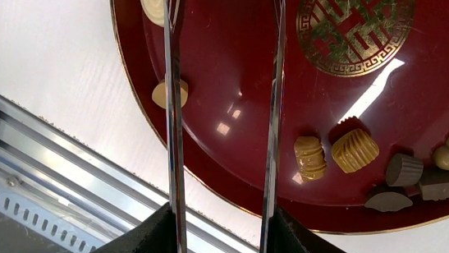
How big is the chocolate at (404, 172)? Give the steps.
Actual span: about 2.2 cm
Edge pixels: (404, 154), (404, 186)
Span in the image = 186 - 154 = 32 px
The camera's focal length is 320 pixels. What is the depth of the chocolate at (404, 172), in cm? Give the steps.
Depth = focal length * actual span / span in the image = 320 * 2.2 / 32 = 22.0 cm
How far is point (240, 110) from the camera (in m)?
0.239
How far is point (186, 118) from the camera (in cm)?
24.9
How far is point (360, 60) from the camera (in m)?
0.209
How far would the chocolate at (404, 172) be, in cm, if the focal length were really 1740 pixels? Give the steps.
Depth = focal length * actual span / span in the image = 1740 * 2.2 / 32 = 119.6 cm
